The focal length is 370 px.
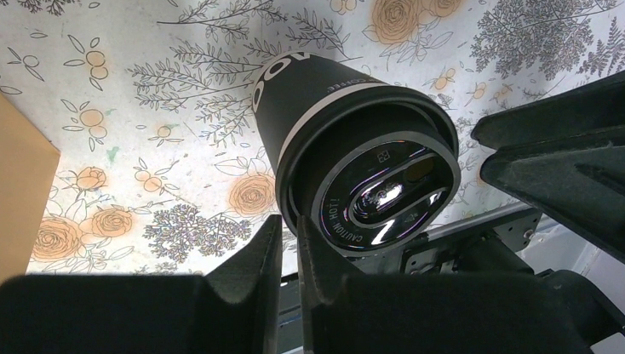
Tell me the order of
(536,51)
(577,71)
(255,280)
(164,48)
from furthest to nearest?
(577,71), (536,51), (164,48), (255,280)

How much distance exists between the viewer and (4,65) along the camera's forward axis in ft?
0.61

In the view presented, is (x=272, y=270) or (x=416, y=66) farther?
(x=416, y=66)

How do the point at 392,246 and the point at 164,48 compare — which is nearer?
the point at 392,246

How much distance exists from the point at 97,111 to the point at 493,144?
0.23 meters

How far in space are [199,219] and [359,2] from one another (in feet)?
0.65

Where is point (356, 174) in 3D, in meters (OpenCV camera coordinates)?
(0.017, -0.001, 0.148)

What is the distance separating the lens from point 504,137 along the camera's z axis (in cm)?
19.0

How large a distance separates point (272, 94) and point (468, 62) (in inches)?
7.56

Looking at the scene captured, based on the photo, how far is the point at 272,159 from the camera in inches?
7.07

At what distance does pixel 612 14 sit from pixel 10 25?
46.7cm

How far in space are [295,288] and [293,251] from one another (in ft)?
0.18

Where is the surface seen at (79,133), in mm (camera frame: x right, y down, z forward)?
(-144, -27, 219)

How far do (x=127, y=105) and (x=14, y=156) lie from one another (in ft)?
0.22

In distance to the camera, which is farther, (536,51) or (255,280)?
(536,51)

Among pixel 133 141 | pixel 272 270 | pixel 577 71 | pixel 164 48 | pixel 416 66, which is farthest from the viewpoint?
pixel 577 71

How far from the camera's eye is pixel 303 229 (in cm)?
12.3

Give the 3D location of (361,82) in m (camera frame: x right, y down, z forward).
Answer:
(0.022, -0.043, 0.166)

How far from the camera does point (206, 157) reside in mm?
262

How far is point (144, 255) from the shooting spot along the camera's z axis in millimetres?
287

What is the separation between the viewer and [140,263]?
0.950ft

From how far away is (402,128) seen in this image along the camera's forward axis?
142 millimetres

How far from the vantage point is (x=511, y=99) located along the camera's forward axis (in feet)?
1.16
